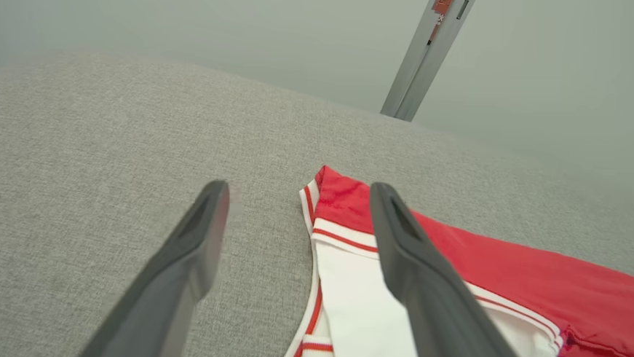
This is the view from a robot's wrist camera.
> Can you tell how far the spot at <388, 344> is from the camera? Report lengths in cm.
about 20.0 centimeters
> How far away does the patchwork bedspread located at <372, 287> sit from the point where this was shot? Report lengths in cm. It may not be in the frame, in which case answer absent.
absent
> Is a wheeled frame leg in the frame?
no
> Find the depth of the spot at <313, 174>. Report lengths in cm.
about 30.8 centimeters
